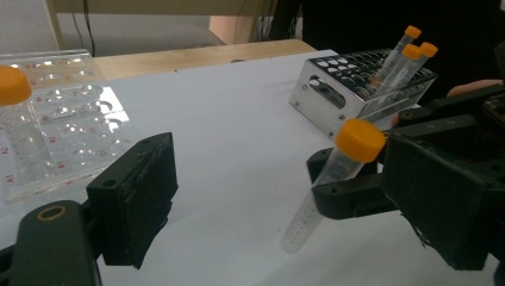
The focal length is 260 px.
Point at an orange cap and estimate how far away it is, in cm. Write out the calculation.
Location: (360, 140)
Opposite edges: (341, 128), (379, 152)
Span in pixels = √((379 - 341)² + (152 - 128)²) = 45 px
Actual span ≈ 2.0 cm
Distance from the camera = focal length · actual span / span in pixels = 260 · 2.0 / 45 = 11.6 cm
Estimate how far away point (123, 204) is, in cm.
6.3
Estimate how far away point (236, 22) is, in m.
1.96
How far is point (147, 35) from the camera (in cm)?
196.7
